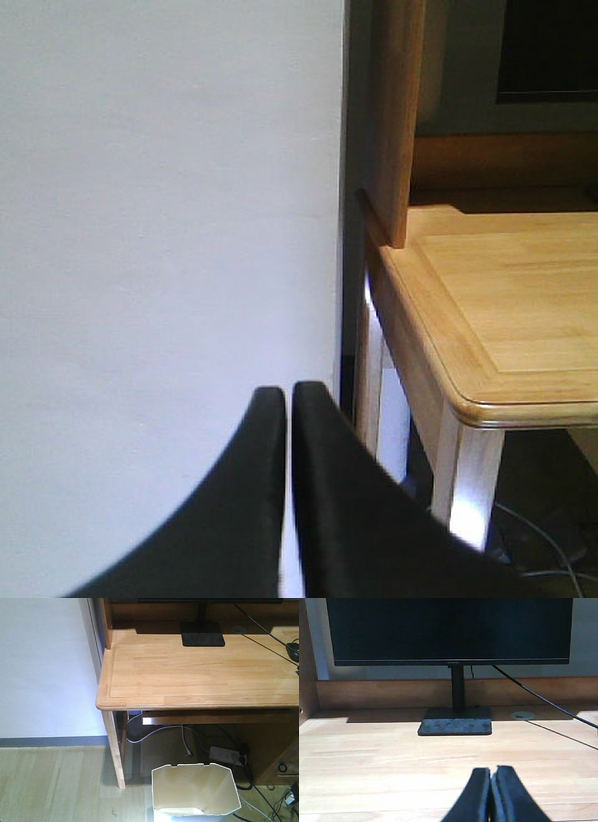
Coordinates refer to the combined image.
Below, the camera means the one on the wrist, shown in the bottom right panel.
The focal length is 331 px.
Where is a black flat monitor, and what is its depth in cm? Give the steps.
Position in the image: (448, 609)
Opposite edges: (332, 647), (569, 647)
Span in the image = 569 − 332 = 237 px
True span ≈ 54.2 cm
Distance from the camera = focal length × true span / span in the image = 331 × 54.2 / 237 = 75.7 cm
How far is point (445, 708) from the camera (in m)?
0.96
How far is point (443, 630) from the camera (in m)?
0.73
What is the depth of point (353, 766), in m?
0.64
